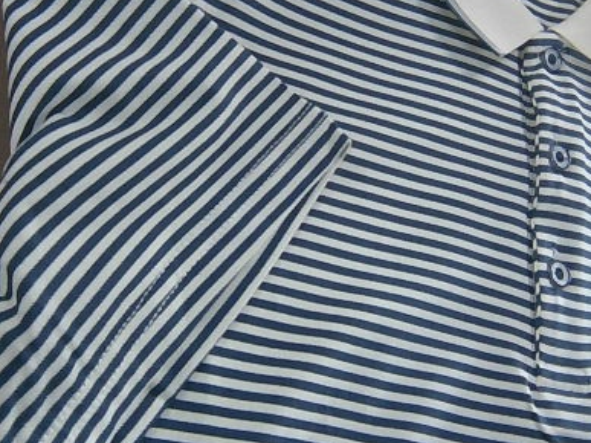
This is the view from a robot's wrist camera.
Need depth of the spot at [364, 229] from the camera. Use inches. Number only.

10.7

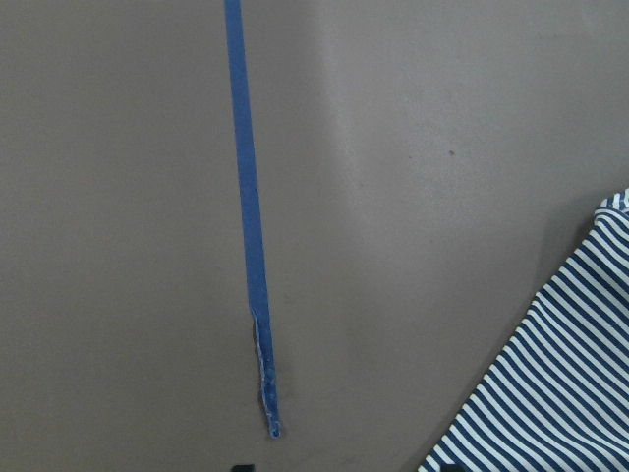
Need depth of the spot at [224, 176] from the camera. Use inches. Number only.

9.9

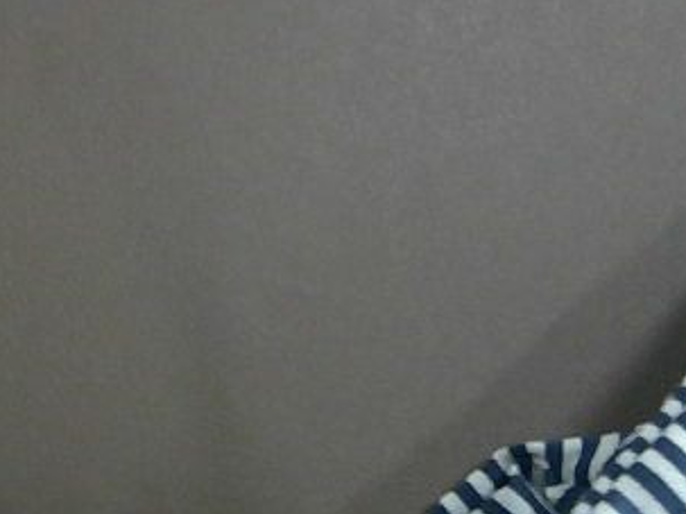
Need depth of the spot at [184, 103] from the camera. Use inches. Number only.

7.7

